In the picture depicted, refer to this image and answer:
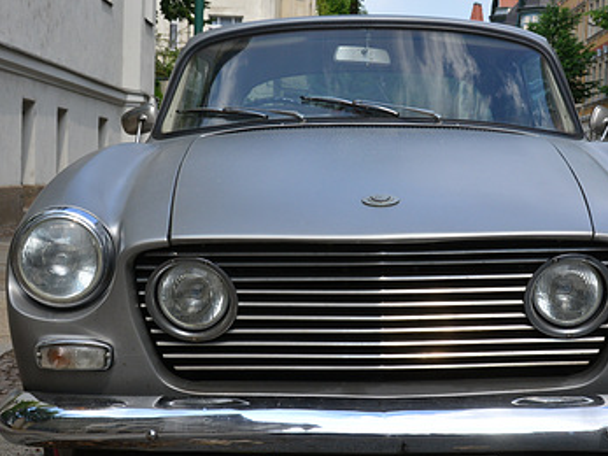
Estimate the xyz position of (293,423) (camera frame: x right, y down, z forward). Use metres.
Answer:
(-0.03, 0.49, 3.25)

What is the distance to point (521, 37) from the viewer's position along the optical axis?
519 cm

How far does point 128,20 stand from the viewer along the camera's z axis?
86.5ft

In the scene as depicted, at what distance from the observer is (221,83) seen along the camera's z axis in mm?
4923

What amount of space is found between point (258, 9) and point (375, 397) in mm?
60907

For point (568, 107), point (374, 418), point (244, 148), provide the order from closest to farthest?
point (374, 418)
point (244, 148)
point (568, 107)

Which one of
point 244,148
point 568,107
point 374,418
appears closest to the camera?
point 374,418

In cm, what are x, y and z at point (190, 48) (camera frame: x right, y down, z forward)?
(-45, -71, 528)

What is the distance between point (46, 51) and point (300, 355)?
666 inches

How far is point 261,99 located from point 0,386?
86.2 inches

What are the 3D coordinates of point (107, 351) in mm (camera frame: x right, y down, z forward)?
(-515, 325, 3465)

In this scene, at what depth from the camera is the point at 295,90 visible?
4.80 meters

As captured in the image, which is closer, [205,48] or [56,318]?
[56,318]

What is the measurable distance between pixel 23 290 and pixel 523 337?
1353mm

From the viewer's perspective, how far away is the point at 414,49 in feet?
16.4

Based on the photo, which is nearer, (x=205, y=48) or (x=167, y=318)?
(x=167, y=318)

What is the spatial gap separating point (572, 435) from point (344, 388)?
60cm

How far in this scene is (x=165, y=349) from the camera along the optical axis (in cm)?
349

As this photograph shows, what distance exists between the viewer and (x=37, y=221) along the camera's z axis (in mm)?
3601

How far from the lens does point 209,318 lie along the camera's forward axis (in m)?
3.47

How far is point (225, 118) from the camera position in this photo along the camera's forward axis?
15.5 ft

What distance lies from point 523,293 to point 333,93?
1561mm

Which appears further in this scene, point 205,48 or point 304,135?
point 205,48
